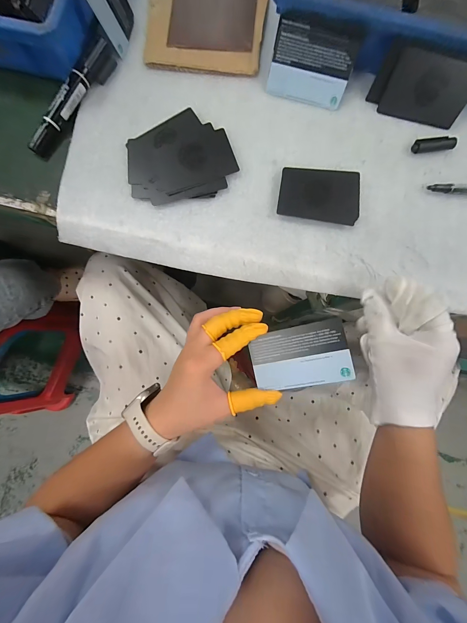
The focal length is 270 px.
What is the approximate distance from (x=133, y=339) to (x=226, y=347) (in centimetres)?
23.1

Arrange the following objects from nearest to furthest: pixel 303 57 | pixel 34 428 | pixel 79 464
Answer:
1. pixel 79 464
2. pixel 303 57
3. pixel 34 428

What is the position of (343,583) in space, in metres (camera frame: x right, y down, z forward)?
(0.073, 0.181, 0.175)

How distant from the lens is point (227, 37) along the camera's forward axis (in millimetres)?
311

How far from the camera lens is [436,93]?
0.977 ft

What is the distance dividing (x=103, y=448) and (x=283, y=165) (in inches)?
14.44

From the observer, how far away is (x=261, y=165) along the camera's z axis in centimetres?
30.7

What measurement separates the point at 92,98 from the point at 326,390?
523 mm

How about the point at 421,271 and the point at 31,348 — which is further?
the point at 31,348

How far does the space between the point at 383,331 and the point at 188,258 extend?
8.19 inches

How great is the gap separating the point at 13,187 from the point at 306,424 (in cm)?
50.2

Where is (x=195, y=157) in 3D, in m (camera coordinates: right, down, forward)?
(-0.042, -0.167, 0.295)

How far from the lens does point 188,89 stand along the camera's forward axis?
30.9 cm

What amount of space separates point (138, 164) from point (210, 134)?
0.09m

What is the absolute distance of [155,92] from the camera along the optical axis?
1.011 ft

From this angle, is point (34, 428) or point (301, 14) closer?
point (301, 14)

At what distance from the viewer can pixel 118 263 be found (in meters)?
0.44

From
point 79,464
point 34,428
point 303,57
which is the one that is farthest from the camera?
point 34,428

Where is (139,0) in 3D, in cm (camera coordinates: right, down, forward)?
(-10.9, -36.0, 31.7)

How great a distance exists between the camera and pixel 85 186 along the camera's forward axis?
11.45 inches

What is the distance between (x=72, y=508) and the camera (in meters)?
0.25

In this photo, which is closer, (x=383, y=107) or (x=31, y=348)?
(x=383, y=107)

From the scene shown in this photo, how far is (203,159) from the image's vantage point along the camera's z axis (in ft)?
0.97
